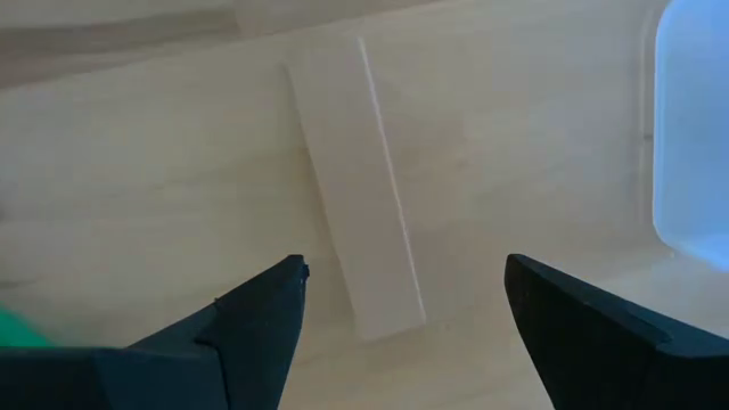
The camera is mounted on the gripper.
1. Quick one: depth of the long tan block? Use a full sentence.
Looking through the camera, the long tan block is about 6.3 inches away.
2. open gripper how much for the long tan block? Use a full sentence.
The span of the long tan block from edge to edge is 1.3 inches.
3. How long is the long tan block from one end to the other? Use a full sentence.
The actual length of the long tan block is close to 5.2 inches.
